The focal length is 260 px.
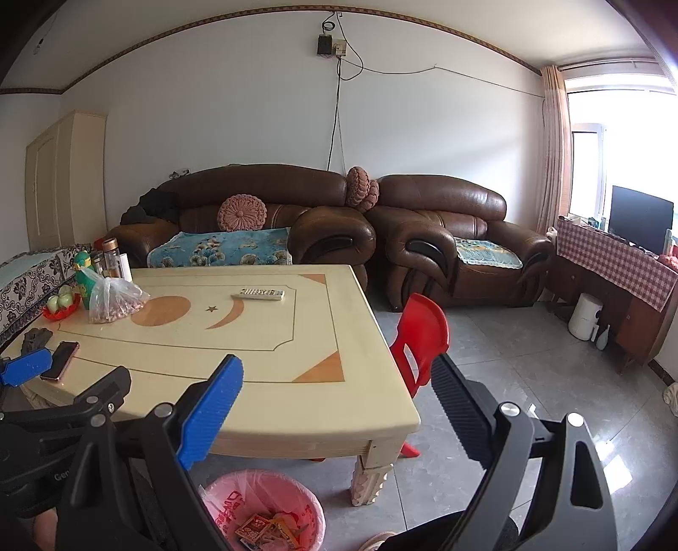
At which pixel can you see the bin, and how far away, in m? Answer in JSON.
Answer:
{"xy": [237, 483], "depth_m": 0.422}

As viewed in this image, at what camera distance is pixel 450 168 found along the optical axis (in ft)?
7.00

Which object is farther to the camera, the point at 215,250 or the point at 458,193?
the point at 458,193

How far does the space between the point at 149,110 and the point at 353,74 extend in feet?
6.67

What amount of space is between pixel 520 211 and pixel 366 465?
9.916 feet

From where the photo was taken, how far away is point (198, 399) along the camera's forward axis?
86 millimetres

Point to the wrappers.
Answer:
[267, 528]

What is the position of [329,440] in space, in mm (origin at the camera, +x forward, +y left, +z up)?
(364, 11, -245)

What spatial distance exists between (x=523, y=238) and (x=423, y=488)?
1.87 metres

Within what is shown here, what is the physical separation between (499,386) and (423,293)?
79.0 cm

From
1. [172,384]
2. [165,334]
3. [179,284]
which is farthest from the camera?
[179,284]

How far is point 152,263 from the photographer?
4.436ft

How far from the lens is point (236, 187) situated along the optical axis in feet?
5.98

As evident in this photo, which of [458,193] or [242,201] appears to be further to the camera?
[458,193]

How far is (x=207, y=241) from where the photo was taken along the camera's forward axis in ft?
4.87

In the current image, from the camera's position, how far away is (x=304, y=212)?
1.88m

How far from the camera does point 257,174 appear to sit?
185.9 cm

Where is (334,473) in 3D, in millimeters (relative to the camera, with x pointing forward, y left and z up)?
(679, 3, -599)

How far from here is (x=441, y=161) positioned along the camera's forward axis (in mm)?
2111

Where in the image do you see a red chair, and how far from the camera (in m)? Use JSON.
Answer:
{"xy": [422, 335], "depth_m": 0.724}
